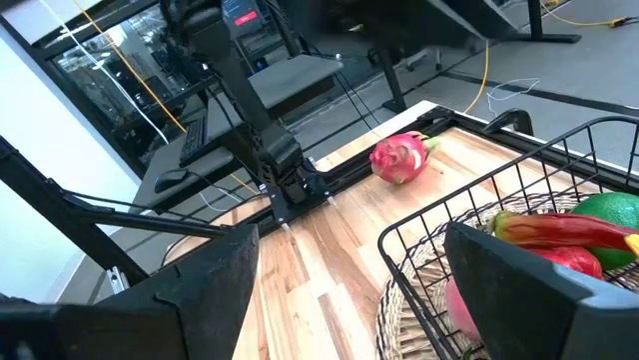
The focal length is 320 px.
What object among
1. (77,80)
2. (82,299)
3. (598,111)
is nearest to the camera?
(598,111)

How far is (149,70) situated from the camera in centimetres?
322.7

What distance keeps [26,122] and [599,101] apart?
13.509 ft

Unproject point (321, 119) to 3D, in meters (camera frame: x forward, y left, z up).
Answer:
(3.534, 0.043, 0.654)

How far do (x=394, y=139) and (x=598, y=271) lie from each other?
33.8cm

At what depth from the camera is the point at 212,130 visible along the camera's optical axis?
3.355 feet

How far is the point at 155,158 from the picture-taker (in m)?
1.301

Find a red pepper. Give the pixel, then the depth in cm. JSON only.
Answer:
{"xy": [559, 232], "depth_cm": 30.5}

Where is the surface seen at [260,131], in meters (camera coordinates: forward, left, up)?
(0.590, 0.121, 0.087)

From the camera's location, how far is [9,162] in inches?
19.15

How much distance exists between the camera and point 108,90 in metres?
3.193

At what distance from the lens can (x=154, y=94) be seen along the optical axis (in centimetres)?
331.9

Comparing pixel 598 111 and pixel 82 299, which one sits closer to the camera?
pixel 598 111

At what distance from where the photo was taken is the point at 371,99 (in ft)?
10.996

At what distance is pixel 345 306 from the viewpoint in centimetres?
44.2

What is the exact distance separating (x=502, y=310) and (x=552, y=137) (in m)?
2.138

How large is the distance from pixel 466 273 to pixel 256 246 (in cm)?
6.4

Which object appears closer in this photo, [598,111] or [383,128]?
[383,128]
